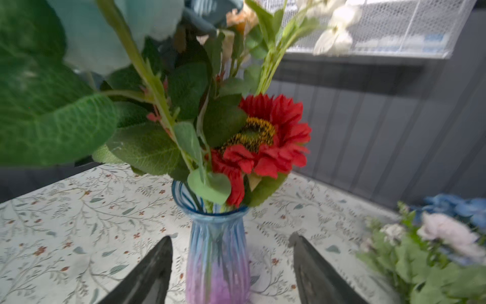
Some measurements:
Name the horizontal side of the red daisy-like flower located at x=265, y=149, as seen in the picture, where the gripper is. left
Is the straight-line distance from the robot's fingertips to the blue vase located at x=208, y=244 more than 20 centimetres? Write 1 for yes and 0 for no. 0
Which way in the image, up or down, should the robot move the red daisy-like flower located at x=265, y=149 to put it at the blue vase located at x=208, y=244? down
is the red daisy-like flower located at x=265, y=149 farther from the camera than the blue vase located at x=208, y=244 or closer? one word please closer
